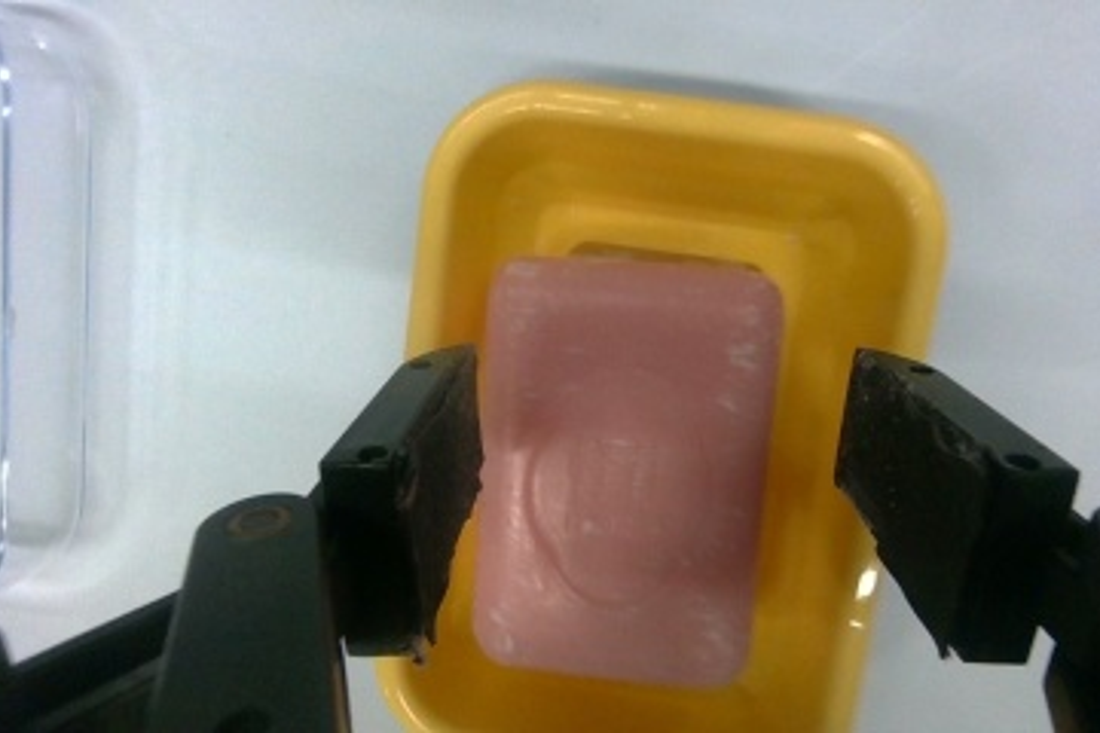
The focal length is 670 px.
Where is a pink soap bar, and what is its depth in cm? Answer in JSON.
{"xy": [637, 459], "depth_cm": 11.4}
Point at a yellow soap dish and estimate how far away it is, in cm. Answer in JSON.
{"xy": [850, 196], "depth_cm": 12.1}
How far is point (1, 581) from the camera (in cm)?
17.2
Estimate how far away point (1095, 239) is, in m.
0.14
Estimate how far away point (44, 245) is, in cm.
15.9
